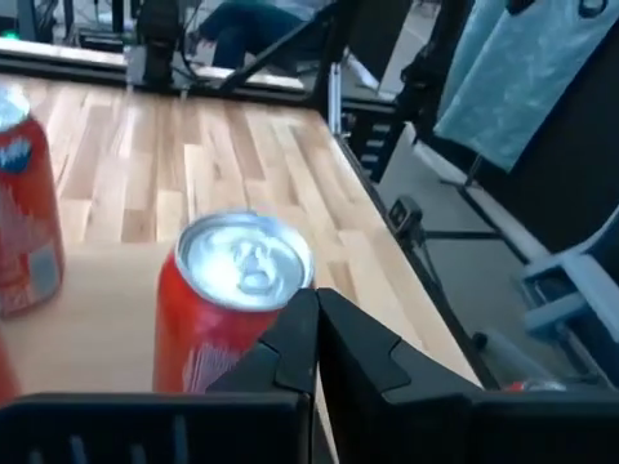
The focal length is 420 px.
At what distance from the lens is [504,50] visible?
90.69 inches

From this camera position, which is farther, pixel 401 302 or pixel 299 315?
pixel 401 302

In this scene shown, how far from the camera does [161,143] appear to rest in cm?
70.9

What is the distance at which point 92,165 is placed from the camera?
2.007 ft

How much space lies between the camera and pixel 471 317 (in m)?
1.865

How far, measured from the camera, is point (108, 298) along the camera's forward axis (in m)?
0.273

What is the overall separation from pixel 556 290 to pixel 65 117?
1.305 meters

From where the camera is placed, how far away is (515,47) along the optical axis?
228.1 centimetres

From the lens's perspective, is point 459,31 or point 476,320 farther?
point 476,320

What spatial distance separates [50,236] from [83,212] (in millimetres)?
334

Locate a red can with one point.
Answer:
[230,299]

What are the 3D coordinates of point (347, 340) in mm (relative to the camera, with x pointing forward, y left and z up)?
(75, -7, -20)

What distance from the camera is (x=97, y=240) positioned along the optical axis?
50.2 centimetres

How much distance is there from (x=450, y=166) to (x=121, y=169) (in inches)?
105.04

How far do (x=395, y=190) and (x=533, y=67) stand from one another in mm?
942

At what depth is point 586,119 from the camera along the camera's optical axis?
2148 mm

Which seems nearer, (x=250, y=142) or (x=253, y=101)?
(x=250, y=142)

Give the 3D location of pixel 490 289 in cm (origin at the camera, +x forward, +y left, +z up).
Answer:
(205.8, -86.5, -27.6)
